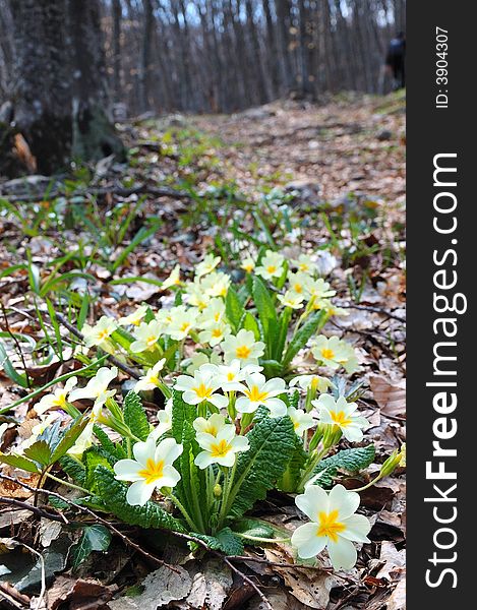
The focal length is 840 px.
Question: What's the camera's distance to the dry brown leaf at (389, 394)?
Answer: I'd estimate 497 mm.

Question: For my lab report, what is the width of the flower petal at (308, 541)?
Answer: The flower petal at (308, 541): about 13 mm.

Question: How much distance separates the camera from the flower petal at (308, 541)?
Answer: The flower petal at (308, 541) sits about 327 mm away.

